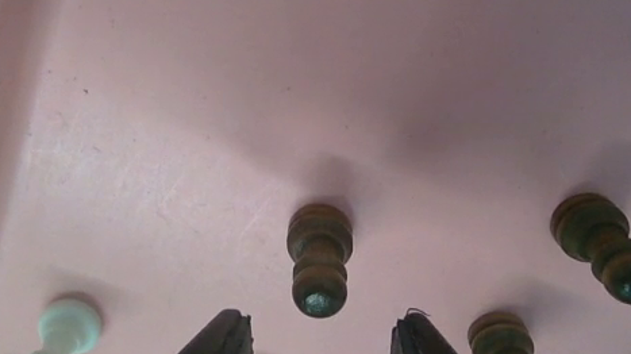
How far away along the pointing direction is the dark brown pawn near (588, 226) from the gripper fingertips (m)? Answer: 0.029
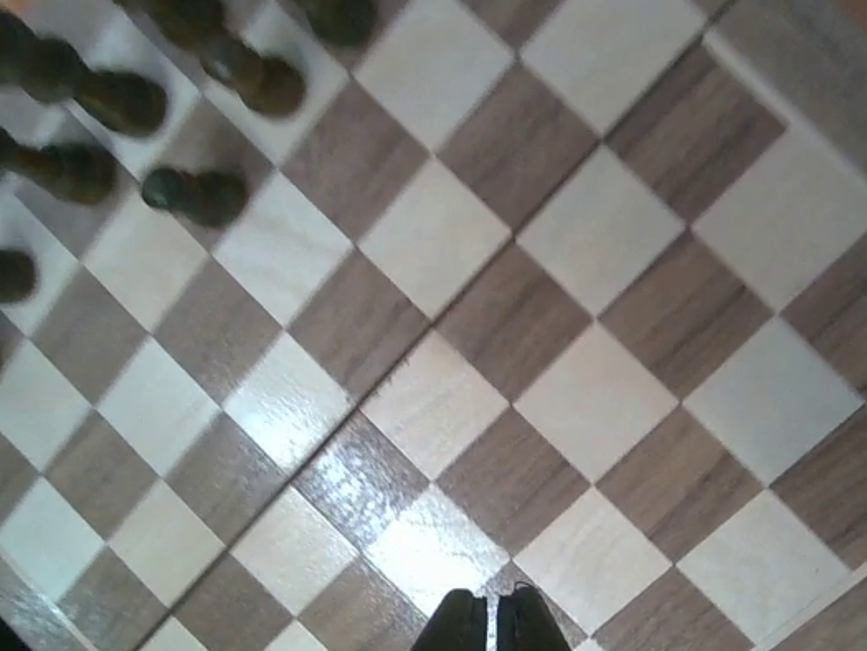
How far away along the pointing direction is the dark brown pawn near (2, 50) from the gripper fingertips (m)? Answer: 0.074
